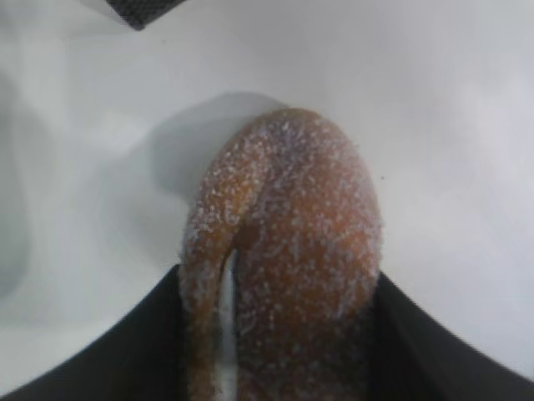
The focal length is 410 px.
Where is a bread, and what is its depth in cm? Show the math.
Location: (286, 198)
Edges: (183, 254), (379, 254)
Apparent span = 379 - 183 = 196 px
Actual span ≈ 4.5 cm
Distance = focal length × actual span / apparent span = 410 × 4.5 / 196 = 9.4 cm
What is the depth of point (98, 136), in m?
0.135
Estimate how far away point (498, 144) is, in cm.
14.9
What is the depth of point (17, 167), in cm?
13.4
